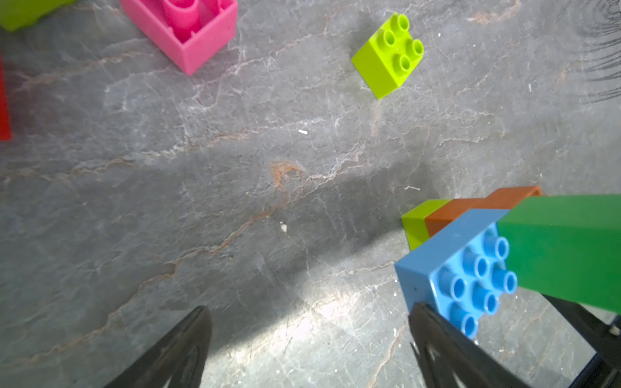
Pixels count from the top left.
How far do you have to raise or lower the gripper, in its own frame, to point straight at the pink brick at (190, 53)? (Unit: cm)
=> Up by 9.6 centimeters
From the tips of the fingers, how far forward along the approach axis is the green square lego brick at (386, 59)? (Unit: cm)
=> 8.7 centimeters
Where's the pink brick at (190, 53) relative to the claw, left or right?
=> Left
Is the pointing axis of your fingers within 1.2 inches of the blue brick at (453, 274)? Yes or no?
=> No
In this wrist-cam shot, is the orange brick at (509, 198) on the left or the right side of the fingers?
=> Right
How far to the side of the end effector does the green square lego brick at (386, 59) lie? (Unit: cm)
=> Right by 4.7 centimeters
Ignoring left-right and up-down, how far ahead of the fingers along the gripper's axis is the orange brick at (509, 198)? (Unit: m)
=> 0.039 meters
